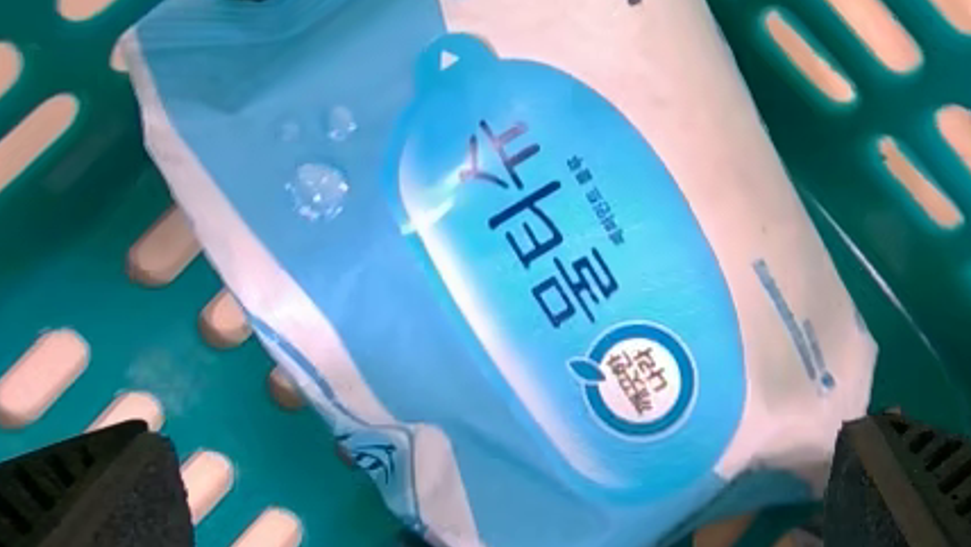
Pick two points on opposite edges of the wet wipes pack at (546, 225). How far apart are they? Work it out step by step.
Real size ≈ 9.2 cm
Edges: (288, 373), (753, 108)
Apparent size = sqrt((753 - 288)^2 + (373 - 108)^2) = 535 px
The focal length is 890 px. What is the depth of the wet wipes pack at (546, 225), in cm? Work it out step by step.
Distance = focal length * real size / apparent size = 890 * 9.2 / 535 = 15.3 cm
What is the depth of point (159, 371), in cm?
17.4
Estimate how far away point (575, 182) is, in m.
0.145
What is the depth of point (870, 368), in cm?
16.8
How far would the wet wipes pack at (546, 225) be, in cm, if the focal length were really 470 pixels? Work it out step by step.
Distance = focal length * real size / apparent size = 470 * 9.2 / 535 = 8.1 cm
